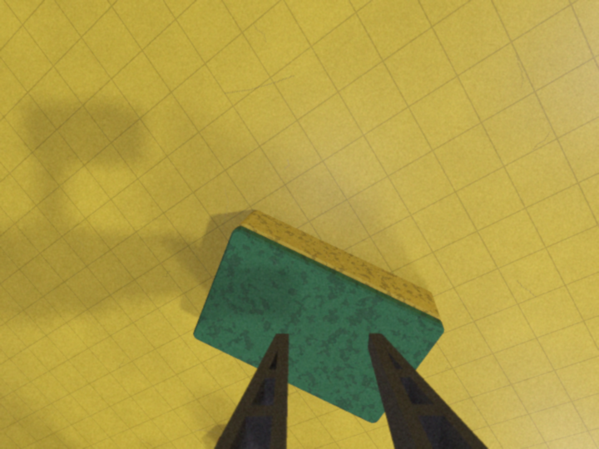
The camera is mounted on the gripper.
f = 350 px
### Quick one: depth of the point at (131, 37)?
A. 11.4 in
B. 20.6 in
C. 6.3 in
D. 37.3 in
C

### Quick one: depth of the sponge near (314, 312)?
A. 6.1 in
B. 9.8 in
A

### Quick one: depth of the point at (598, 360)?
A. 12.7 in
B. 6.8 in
B

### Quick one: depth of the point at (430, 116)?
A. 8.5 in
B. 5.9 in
B

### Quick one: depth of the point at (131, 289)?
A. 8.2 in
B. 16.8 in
A

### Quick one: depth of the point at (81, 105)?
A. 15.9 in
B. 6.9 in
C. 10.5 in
B

